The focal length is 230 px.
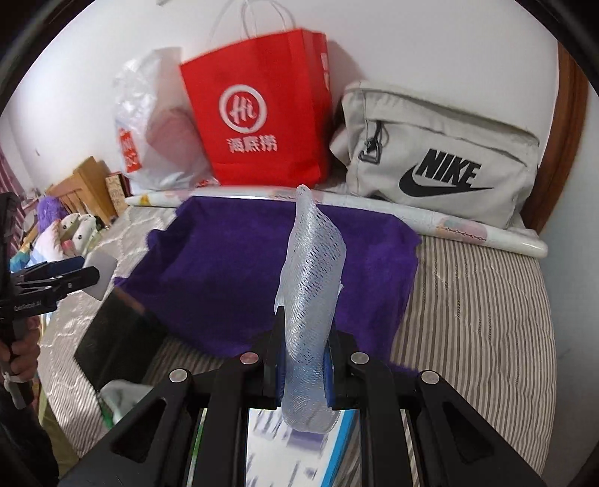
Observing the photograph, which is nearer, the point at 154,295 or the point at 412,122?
the point at 412,122

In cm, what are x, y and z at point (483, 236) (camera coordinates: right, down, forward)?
(25.2, -2.5, 25.4)

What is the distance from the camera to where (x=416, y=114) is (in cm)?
24.1

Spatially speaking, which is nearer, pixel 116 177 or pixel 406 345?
pixel 406 345

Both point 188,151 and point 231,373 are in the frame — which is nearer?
point 231,373

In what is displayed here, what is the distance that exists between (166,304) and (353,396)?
0.894 feet

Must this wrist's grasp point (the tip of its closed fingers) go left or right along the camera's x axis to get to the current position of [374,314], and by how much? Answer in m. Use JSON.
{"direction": "right", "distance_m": 0.068}

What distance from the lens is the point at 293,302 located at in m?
0.096

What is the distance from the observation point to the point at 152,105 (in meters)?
0.289

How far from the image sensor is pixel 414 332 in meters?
0.216

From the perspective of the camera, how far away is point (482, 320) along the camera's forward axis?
0.676 feet

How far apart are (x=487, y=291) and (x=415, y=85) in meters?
0.350

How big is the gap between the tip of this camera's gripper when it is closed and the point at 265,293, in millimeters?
141

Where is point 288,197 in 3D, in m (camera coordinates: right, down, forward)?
(-0.023, -0.082, 0.327)

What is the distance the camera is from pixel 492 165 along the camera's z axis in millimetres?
221

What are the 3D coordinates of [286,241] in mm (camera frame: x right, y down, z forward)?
(-25, -18, 314)

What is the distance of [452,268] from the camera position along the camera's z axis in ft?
0.847

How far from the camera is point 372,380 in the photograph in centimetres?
6.5

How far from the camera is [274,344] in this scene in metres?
0.085

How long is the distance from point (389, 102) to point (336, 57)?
0.153m

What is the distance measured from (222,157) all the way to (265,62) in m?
0.203

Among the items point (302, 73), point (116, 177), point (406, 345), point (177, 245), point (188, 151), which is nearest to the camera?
point (406, 345)

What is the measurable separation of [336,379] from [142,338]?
0.239 metres

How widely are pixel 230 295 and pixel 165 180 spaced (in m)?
0.313

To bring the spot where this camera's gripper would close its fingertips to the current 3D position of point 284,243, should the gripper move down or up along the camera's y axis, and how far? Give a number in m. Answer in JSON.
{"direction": "up", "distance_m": 0.051}

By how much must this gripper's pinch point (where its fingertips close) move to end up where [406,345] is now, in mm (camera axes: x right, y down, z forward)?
(104, 57, 79)

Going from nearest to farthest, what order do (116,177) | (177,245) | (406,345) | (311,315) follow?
(311,315), (406,345), (177,245), (116,177)
